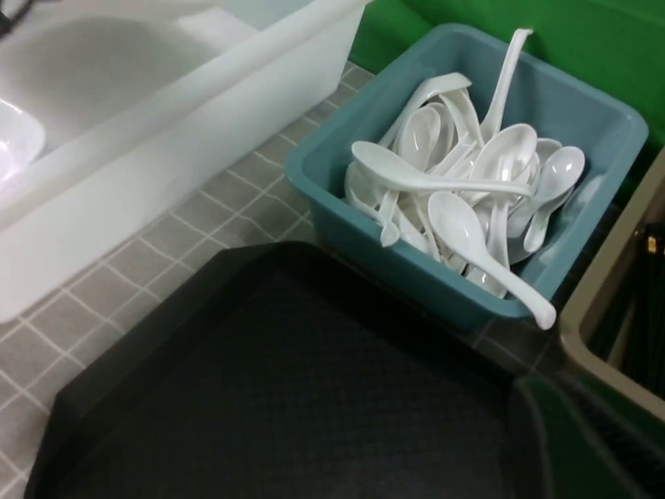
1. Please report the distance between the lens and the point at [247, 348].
Its depth is about 49.6 centimetres.
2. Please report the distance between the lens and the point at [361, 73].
Its depth is about 74.5 centimetres.
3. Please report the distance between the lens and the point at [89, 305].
Its depth is about 50.3 centimetres.
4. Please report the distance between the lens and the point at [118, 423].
Its depth is about 44.4 centimetres.
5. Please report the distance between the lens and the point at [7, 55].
Its depth is about 68.3 centimetres.
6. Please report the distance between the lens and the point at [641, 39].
Its depth is about 58.6 centimetres.
